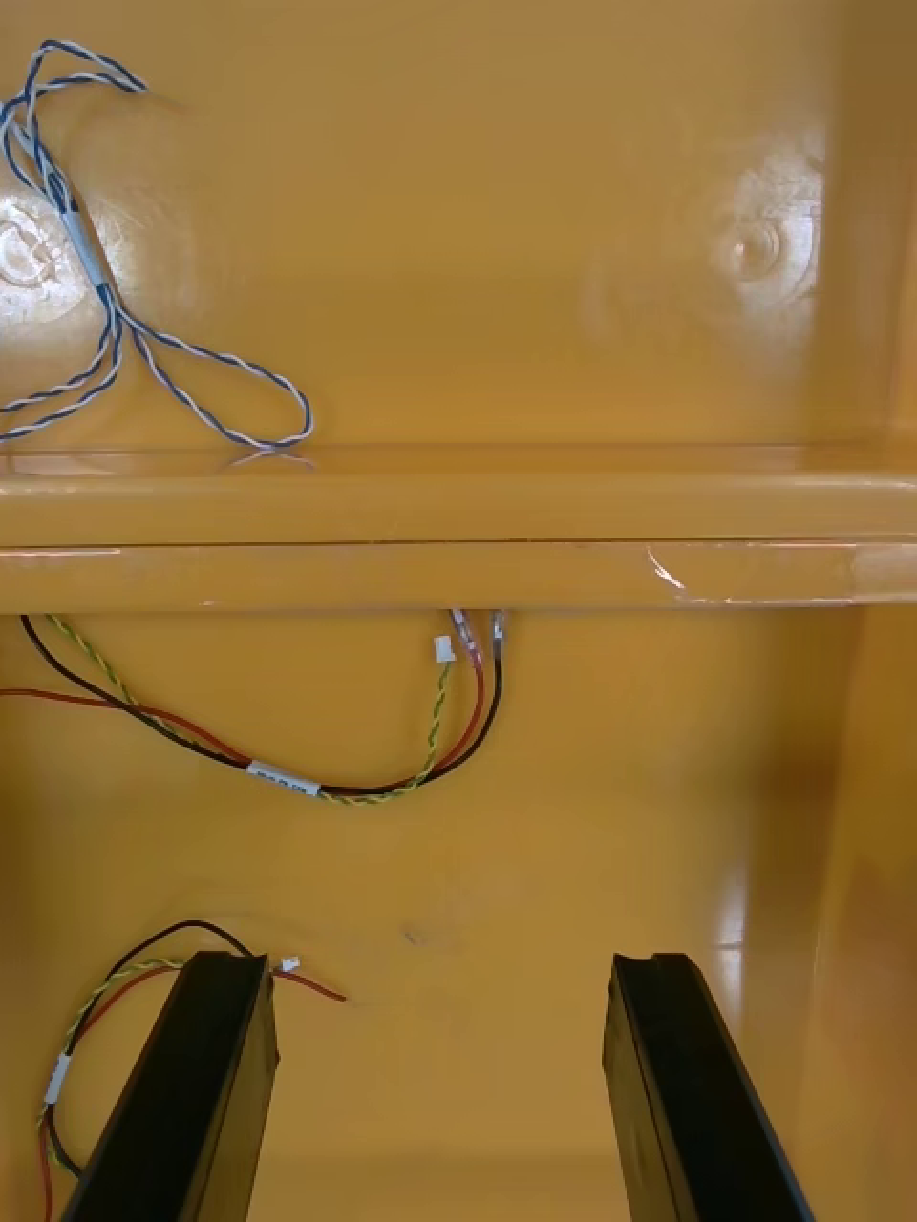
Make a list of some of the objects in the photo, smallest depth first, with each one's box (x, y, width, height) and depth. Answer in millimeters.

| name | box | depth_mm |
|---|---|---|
| yellow plastic bin | [0, 0, 917, 1222] | 218 |
| red and black wire harness | [0, 613, 504, 183] | 246 |

